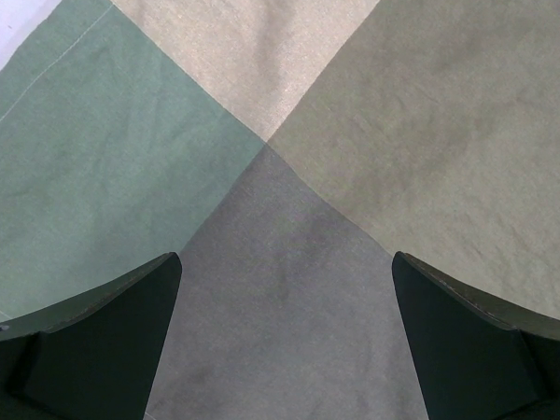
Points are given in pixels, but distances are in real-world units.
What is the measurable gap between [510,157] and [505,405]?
235 millimetres

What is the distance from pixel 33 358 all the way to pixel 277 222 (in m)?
0.183

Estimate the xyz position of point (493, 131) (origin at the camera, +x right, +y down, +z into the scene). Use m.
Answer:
(0.152, -0.056, 0.256)

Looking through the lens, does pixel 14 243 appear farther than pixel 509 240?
No

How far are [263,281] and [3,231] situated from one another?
17.0cm

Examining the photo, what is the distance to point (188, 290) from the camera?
0.787ft

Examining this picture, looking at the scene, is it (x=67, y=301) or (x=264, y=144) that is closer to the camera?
(x=67, y=301)

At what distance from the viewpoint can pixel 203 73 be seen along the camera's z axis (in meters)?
0.243

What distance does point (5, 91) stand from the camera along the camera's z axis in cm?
23.2

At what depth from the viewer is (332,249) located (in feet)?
0.805

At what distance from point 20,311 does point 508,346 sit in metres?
0.275

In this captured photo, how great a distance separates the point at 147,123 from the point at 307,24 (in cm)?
12.3

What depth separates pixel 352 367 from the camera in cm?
25.4

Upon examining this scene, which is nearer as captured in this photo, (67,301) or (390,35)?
(67,301)

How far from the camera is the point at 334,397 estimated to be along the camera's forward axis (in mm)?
254

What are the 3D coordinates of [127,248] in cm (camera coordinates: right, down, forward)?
(-10.0, 2.5, 24.1)

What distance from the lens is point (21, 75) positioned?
232 millimetres

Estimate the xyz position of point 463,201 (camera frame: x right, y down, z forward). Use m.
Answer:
(0.129, -0.006, 0.254)

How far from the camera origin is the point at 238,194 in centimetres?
24.1

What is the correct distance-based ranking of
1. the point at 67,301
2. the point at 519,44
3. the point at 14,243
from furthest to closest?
the point at 519,44 → the point at 14,243 → the point at 67,301

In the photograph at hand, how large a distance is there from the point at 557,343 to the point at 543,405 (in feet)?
0.038

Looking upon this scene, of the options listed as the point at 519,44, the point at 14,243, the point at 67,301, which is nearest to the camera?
the point at 67,301

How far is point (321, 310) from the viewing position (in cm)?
24.7
